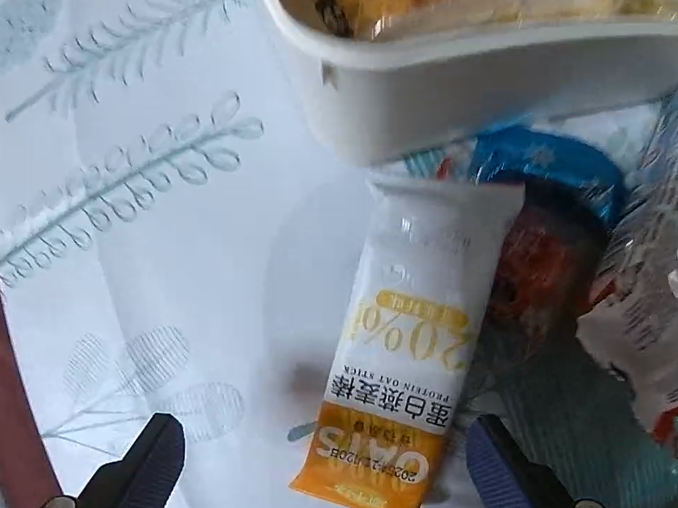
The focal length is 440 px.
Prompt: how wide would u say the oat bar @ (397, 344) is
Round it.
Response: 4 cm

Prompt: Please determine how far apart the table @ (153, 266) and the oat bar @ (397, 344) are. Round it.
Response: 11 cm

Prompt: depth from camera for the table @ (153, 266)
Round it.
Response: 17 cm

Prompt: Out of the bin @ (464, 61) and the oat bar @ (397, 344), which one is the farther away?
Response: the oat bar

